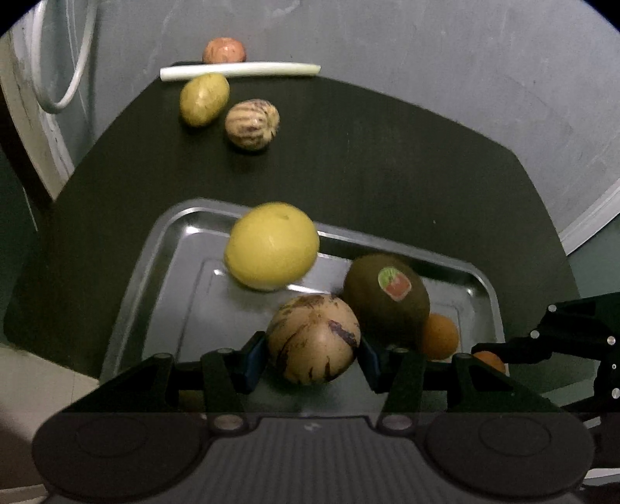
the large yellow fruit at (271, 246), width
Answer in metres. 0.059 m
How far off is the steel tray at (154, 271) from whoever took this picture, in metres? 0.186 m
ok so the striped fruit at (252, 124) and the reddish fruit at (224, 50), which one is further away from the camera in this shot the reddish fruit
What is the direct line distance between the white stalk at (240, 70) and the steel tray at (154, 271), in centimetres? 32.8 cm
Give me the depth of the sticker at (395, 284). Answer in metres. 0.182 m
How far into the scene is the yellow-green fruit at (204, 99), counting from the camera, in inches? 9.6 in
